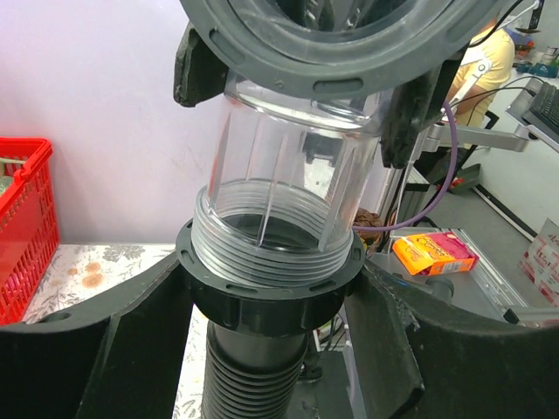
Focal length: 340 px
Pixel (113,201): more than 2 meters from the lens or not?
nope
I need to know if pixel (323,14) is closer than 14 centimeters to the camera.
yep
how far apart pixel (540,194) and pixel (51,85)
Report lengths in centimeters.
around 262.2 centimeters
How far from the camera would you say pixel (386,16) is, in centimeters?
around 6.9 centimeters
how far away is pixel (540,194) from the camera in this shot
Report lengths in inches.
around 85.2 inches
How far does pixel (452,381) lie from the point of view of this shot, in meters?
around 0.058 meters
